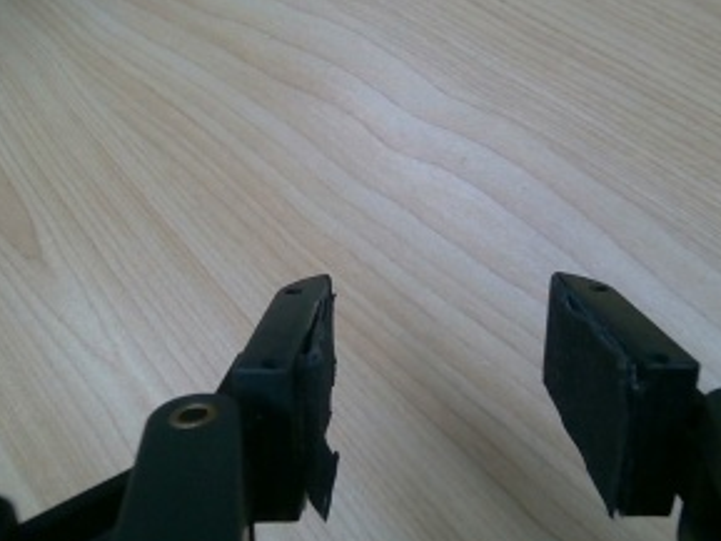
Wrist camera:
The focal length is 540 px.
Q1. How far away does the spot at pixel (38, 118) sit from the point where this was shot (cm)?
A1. 21.2 centimeters.

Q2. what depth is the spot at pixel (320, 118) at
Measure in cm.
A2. 18.8 centimeters.

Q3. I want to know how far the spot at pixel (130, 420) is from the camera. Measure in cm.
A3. 15.8 centimeters.

